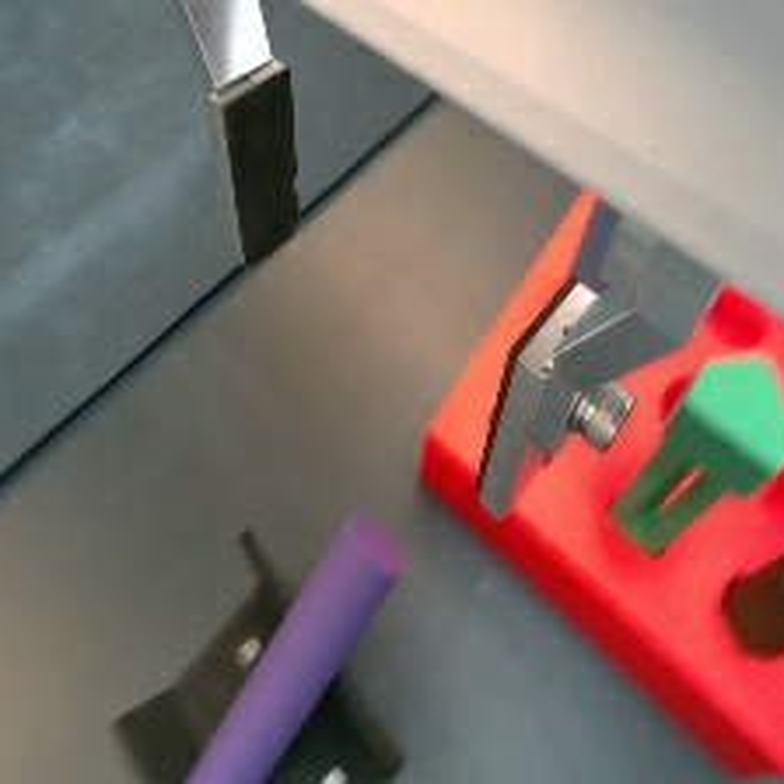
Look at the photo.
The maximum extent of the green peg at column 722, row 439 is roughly 101 mm.
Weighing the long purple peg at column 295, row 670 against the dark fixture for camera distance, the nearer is the long purple peg.
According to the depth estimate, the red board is 298 mm from the camera.
